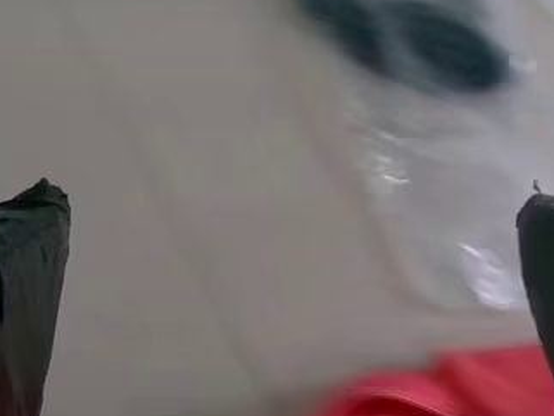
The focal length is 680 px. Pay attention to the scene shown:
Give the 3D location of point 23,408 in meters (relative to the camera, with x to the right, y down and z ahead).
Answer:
(-0.029, 0.023, 0.078)

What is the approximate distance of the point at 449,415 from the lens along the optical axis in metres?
0.21

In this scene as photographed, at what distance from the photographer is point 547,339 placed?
0.10m

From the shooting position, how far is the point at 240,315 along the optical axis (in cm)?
22.8

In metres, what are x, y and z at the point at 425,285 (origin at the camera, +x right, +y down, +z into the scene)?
(0.058, 0.031, 0.277)

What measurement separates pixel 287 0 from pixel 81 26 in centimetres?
13.6

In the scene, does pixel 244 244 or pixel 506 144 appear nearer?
pixel 244 244

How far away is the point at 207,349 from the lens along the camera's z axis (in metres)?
0.21

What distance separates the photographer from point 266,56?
0.34m

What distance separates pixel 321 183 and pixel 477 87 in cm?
15.1

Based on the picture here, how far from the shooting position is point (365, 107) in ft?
1.13

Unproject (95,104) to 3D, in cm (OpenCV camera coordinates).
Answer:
(-7.2, -4.1, 26.3)

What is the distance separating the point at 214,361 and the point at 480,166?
0.644ft

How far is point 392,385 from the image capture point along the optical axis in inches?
8.82

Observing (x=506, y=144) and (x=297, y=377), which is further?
(x=506, y=144)

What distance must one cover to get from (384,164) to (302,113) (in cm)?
4.4

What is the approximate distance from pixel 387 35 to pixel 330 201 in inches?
4.58

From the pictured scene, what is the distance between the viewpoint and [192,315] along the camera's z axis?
0.720ft

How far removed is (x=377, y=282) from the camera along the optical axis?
0.27 meters

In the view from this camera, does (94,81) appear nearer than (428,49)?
Yes

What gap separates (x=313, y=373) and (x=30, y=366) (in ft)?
0.51
